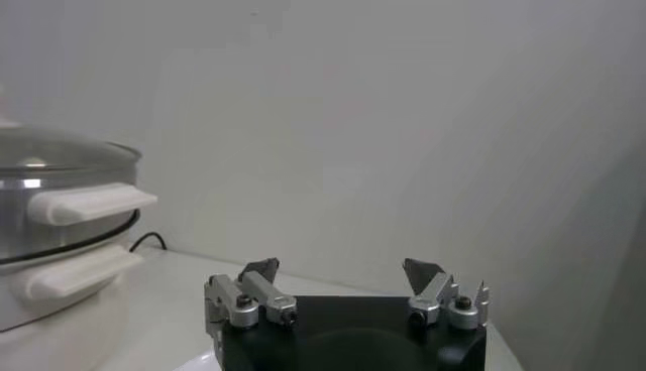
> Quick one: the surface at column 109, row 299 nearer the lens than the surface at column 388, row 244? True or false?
true
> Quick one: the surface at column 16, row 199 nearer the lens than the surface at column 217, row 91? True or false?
true
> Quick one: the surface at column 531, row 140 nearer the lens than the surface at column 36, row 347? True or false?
false
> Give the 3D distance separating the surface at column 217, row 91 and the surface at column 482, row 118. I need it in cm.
47.5
